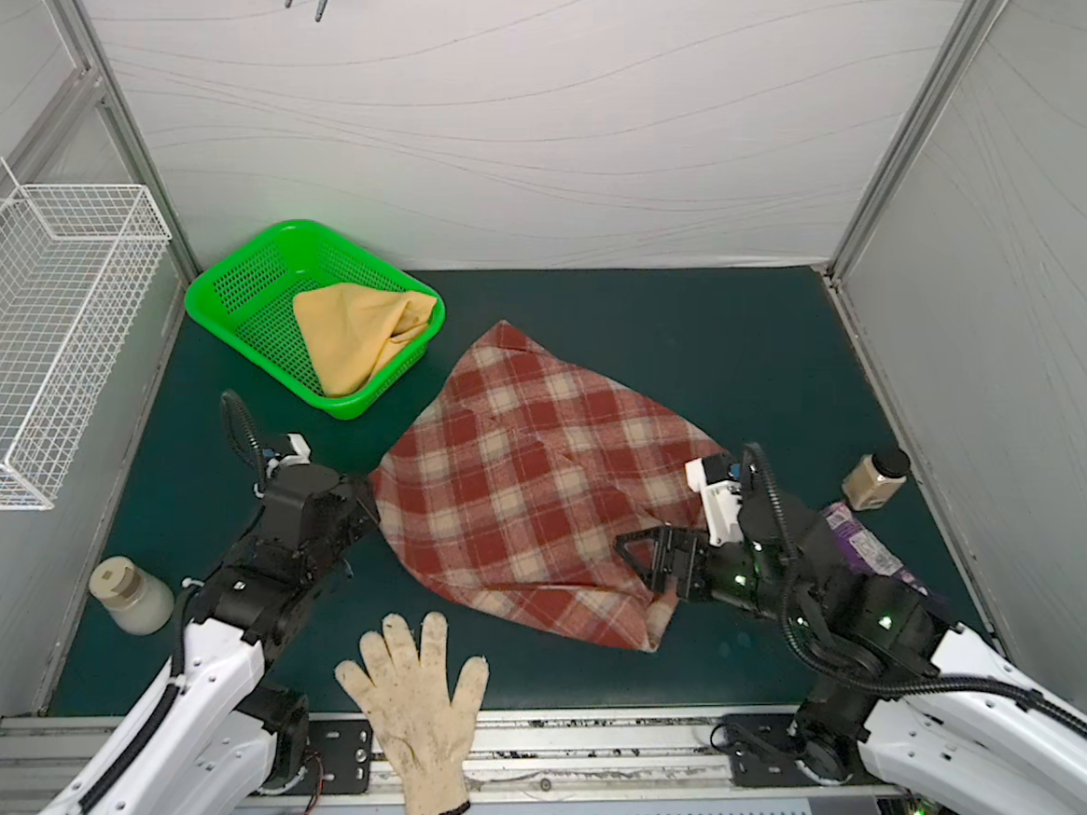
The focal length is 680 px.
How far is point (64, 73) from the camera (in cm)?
92.1
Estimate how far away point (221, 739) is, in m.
0.604
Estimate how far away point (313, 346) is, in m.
1.081
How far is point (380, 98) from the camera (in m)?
1.005
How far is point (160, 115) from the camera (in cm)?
102.1
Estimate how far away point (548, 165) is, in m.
1.126
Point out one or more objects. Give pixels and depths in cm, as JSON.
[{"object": "small beige bottle left side", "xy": [122, 587], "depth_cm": 76.4}, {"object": "yellow tan skirt", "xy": [355, 325], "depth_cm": 107.5}, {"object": "white knit work glove", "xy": [424, 722], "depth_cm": 76.8}, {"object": "green plastic basket", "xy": [249, 299], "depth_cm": 117.6}]
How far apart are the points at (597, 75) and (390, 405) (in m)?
0.575
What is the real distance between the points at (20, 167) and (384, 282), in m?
0.513
